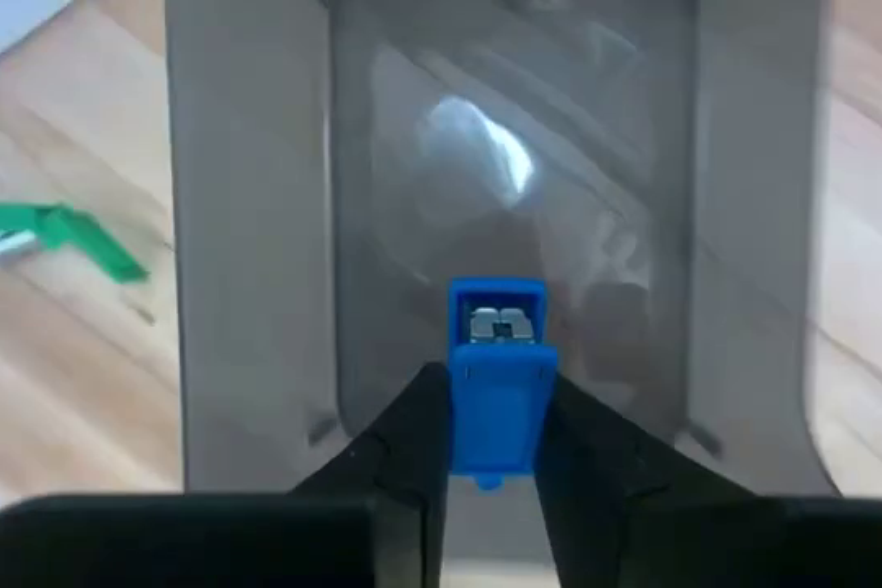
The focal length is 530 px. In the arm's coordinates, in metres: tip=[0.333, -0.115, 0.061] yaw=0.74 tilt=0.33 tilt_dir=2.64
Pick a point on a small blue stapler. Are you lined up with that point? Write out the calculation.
Small blue stapler: pixel (497, 351)
Spot straight below the gripper: (492, 386)
Error right in the picture ≈ 0.002 m
Error up in the picture ≈ 0.011 m
Picture right, in the arm's axes = (cos(yaw), sin(yaw)) = (cos(0.74), sin(0.74)) = (0.738, 0.674)
Picture up, in the arm's axes = (-sin(yaw), cos(yaw)) = (-0.674, 0.738)
Move = error right · picture right + error up · picture up = 0.002 · (0.738, 0.674) + 0.011 · (-0.674, 0.738) = (-0.006, 0.009) m
New position = tip + move = (0.333, -0.115) + (-0.006, 0.009) = (0.327, -0.106) m
Length of the move = √((-0.006)² + 0.009²) = 0.011 m
Lined up (within 0.02 m)? 0.011 < 0.02, so yes
